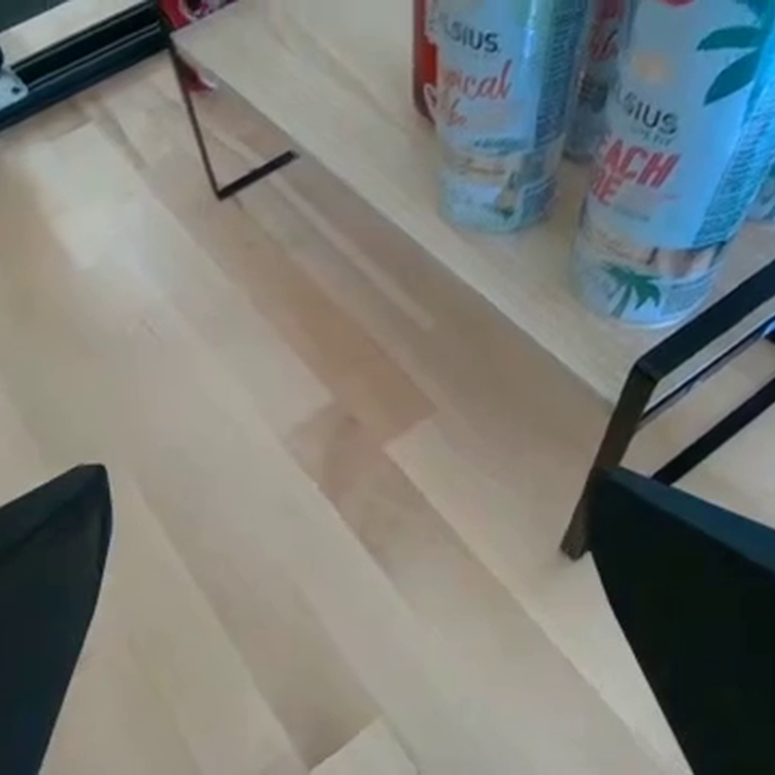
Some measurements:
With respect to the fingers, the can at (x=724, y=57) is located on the right.
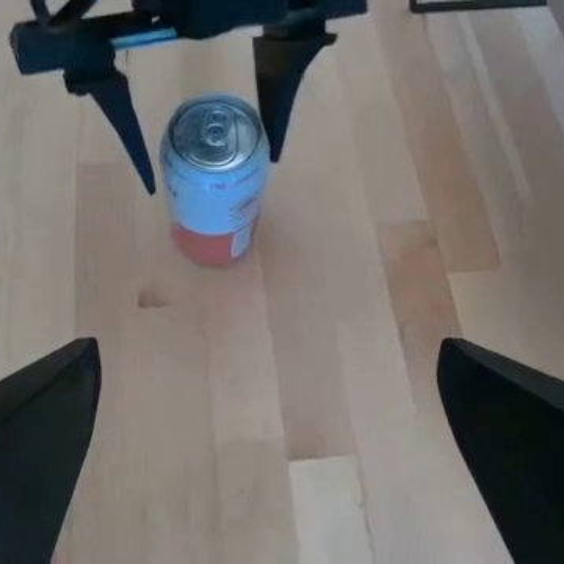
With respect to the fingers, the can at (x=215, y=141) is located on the left.
